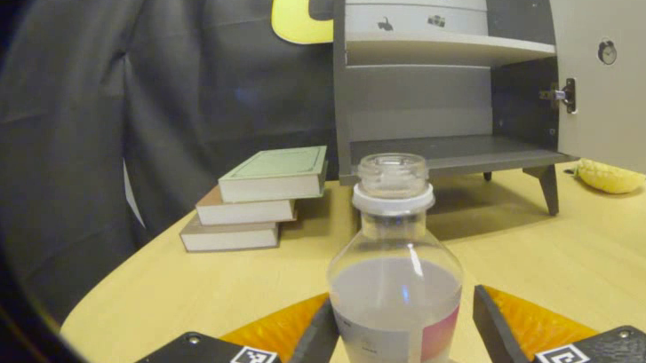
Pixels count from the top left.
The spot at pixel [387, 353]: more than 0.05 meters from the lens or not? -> yep
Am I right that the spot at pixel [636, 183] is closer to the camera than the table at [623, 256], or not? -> nope
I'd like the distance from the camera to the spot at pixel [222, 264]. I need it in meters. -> Depth: 0.415 meters.
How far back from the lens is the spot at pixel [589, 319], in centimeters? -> The camera is 16.3 centimeters from the spot at pixel [589, 319].
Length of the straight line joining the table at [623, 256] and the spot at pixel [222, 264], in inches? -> They're about 23.9 inches apart.
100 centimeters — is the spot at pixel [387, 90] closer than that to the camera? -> yep
